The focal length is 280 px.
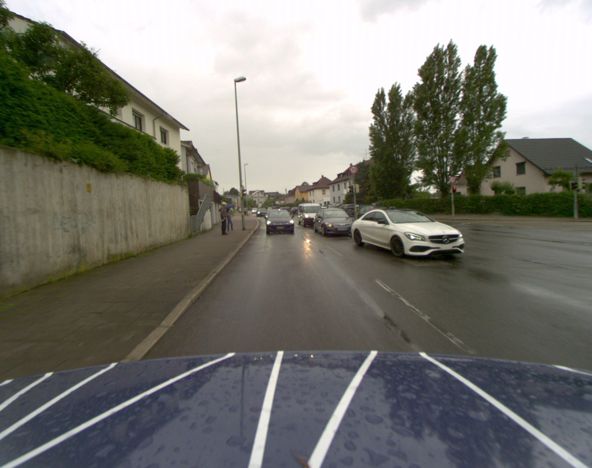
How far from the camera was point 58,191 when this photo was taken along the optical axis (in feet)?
18.9

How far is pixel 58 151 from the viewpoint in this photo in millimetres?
6208

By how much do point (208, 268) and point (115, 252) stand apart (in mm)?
2932

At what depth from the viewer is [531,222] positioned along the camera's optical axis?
63.7 feet

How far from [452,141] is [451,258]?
2370cm

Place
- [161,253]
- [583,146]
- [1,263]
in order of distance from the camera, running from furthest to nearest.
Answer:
[583,146]
[161,253]
[1,263]

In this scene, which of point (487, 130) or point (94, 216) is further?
point (487, 130)

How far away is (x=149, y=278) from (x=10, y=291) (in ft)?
7.68

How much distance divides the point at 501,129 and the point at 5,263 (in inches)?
1244

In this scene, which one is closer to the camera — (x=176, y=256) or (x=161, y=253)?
(x=176, y=256)

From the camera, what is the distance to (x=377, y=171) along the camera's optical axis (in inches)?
1369

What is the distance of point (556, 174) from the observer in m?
26.2

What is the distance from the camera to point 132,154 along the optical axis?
9.67 m

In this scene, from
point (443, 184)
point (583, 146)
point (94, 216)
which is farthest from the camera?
point (583, 146)

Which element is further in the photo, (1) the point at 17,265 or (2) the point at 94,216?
(2) the point at 94,216

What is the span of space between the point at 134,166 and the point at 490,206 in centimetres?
2803

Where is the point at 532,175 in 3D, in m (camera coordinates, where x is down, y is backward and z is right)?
(-6.69, -32.16, 26.39)

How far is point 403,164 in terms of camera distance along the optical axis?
1290 inches

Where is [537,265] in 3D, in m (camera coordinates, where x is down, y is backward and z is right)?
(0.77, -7.57, 6.16)

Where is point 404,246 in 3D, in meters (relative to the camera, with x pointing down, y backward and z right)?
(0.32, -7.86, 2.95)

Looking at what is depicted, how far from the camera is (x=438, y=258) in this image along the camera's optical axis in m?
7.51

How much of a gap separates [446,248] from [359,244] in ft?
11.5

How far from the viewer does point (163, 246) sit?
36.6 feet
